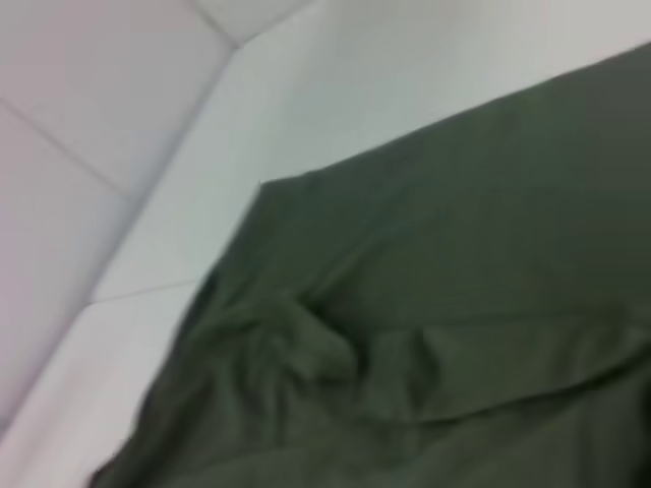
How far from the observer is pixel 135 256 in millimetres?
920

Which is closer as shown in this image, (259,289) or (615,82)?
(615,82)

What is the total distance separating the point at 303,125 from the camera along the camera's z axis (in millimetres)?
795

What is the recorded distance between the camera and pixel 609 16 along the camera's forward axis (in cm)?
51.3

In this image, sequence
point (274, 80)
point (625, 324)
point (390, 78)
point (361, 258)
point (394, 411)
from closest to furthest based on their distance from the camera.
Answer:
point (625, 324) < point (394, 411) < point (361, 258) < point (390, 78) < point (274, 80)

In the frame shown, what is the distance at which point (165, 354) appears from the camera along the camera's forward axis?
0.677 meters

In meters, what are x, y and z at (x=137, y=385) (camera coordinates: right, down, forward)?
(-0.211, 0.152, 0.675)

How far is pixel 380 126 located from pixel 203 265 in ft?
0.890

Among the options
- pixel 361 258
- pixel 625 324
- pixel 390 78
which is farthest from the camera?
pixel 390 78

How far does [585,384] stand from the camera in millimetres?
335

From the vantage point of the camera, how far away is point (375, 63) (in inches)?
29.93

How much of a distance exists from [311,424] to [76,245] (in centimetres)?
65.1

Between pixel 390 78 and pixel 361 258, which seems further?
pixel 390 78

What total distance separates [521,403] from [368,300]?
16.9 cm

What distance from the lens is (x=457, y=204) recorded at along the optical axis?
496mm

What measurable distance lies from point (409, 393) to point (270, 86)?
0.673 meters

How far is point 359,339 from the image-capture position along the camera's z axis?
475 millimetres

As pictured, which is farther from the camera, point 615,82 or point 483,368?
point 615,82

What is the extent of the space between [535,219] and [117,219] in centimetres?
76.6

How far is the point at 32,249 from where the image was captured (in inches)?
36.12

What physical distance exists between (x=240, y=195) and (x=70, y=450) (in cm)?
35.6

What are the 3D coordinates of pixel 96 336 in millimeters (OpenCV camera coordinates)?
(-318, 121, 841)

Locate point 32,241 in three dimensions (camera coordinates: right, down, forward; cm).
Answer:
(-44.2, -0.7, 91.9)
